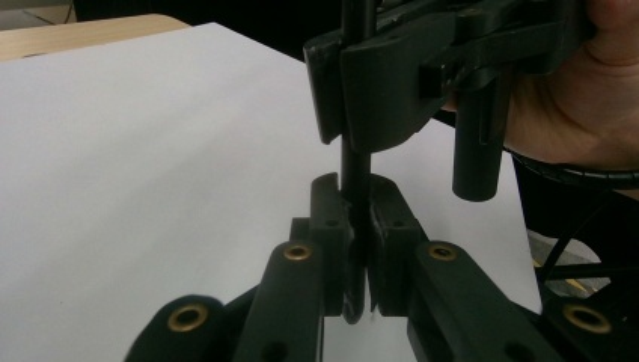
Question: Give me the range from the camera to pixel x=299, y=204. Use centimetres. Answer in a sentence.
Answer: The depth of pixel x=299, y=204 is 26.2 centimetres.

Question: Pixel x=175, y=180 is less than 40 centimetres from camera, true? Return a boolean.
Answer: true

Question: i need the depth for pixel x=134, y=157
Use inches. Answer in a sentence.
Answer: Seen from the camera, pixel x=134, y=157 lies at a depth of 9.7 inches.

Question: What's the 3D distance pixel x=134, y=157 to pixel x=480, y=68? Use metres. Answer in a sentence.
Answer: The direct distance between pixel x=134, y=157 and pixel x=480, y=68 works out to 0.243 metres.

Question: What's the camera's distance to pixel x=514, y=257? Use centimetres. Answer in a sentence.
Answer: Along the camera's viewing axis, pixel x=514, y=257 is 29.5 centimetres out.

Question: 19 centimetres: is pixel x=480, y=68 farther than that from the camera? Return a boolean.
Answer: false

